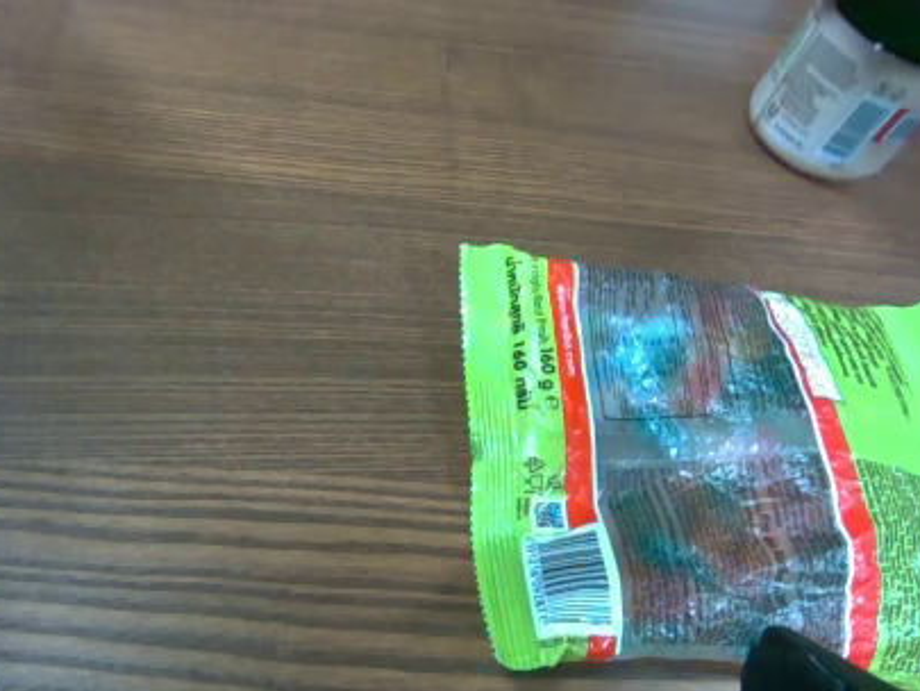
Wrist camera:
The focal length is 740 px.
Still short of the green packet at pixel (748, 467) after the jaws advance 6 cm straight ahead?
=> yes
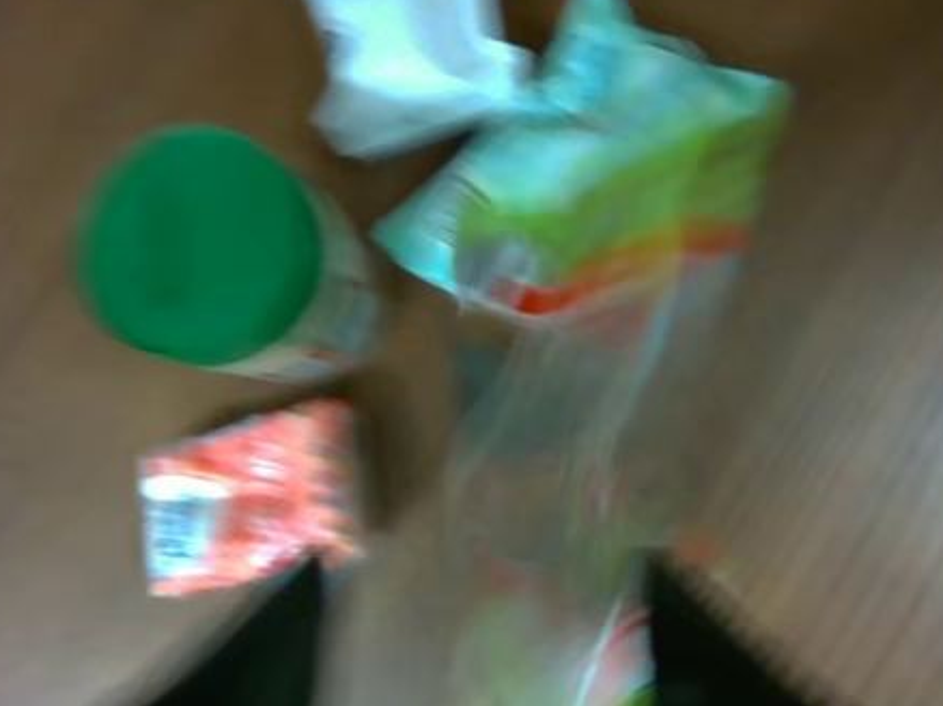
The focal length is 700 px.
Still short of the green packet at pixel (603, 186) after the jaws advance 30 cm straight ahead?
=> no
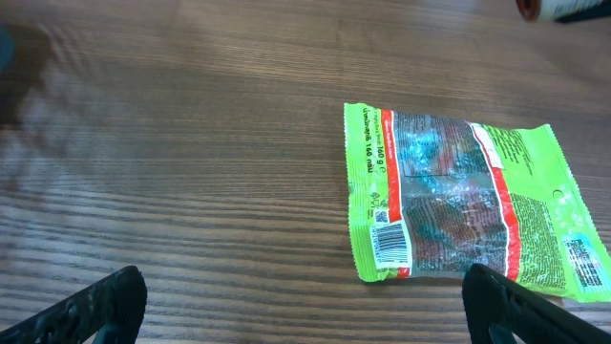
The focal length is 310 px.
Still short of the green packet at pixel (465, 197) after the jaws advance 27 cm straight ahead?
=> no
